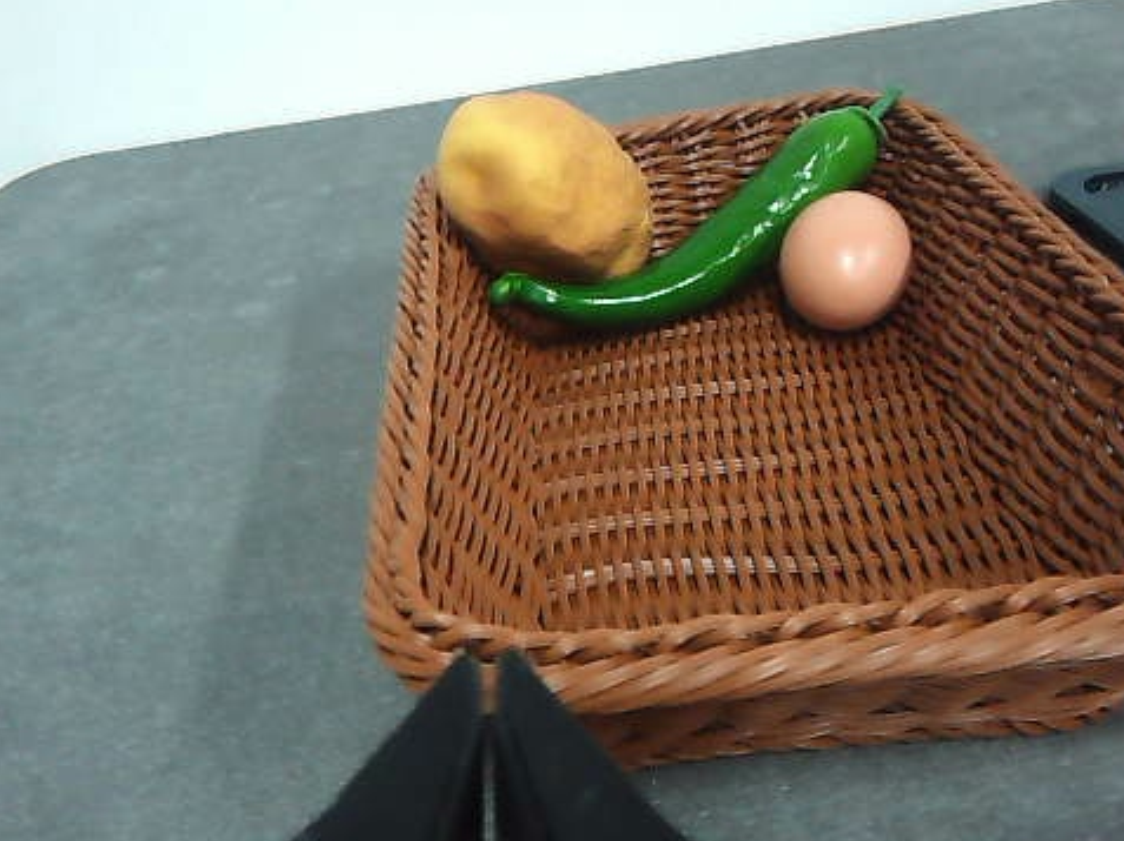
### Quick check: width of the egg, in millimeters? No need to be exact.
That'd be about 43 mm.

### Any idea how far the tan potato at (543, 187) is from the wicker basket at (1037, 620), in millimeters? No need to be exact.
Close to 214 mm.

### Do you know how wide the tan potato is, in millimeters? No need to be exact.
Close to 79 mm.

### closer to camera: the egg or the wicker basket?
The wicker basket is nearer the lens.

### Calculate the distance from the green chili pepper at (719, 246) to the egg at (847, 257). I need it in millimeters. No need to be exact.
Just about 50 mm.

